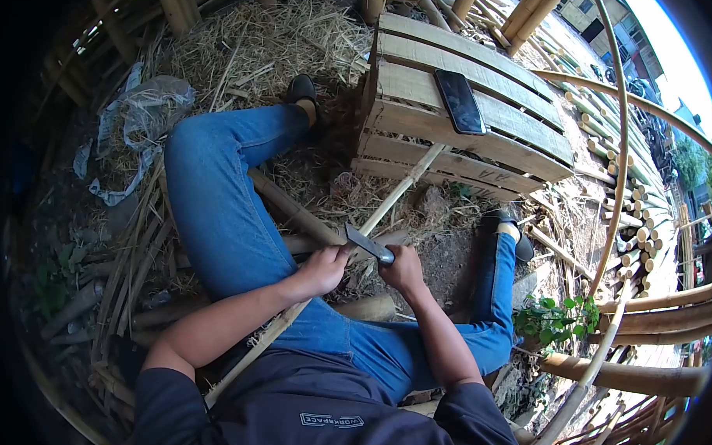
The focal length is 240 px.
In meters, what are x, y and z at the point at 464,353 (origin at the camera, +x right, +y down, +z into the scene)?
(0.209, 0.256, 0.381)

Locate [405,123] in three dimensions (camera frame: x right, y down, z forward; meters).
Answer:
(0.096, -0.198, 0.441)

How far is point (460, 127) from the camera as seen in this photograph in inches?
15.16

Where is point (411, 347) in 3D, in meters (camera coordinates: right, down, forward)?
(0.112, 0.258, 0.438)

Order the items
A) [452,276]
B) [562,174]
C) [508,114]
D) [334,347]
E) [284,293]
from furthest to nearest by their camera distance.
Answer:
[452,276], [562,174], [508,114], [334,347], [284,293]

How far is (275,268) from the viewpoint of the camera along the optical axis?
0.370 metres

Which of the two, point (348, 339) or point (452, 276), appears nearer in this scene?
point (348, 339)

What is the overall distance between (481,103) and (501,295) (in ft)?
1.621

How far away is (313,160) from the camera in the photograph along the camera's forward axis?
71.7cm

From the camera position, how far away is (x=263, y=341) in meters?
0.341

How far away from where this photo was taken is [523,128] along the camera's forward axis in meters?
0.432

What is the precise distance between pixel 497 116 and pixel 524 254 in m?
0.585

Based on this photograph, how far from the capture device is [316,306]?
41.4 cm

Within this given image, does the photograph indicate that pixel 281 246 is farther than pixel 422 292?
No

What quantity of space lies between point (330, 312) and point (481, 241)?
571mm

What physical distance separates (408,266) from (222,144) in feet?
1.299

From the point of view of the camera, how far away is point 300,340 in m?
0.377

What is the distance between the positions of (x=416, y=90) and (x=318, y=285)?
0.384 metres

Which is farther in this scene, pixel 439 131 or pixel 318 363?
pixel 439 131

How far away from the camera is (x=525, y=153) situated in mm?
448

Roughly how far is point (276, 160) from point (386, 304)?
529 millimetres

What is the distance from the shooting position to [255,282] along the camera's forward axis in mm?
343

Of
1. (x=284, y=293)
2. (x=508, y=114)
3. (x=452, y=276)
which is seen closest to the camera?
(x=284, y=293)
